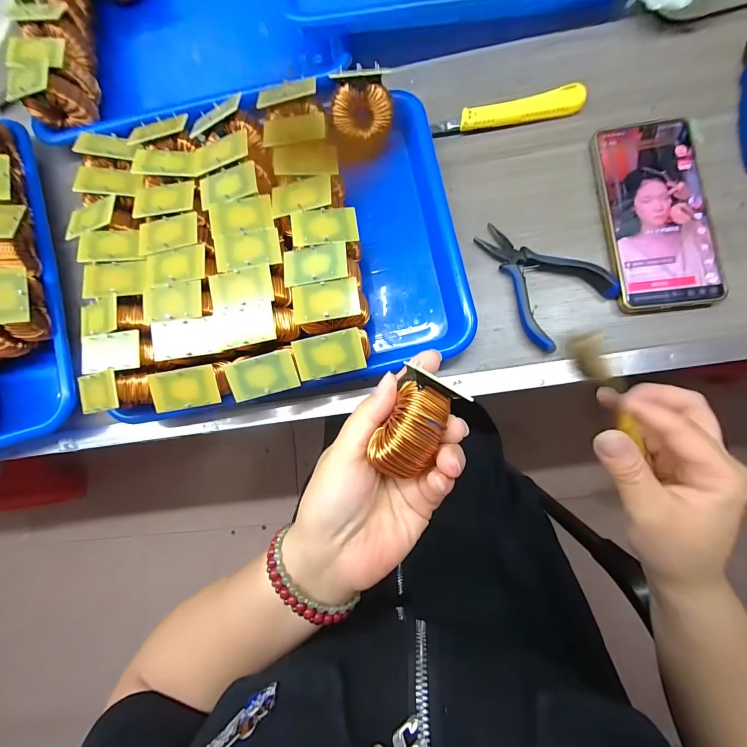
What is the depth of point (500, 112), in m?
0.300
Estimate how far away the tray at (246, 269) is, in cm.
29.0
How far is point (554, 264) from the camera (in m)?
0.274
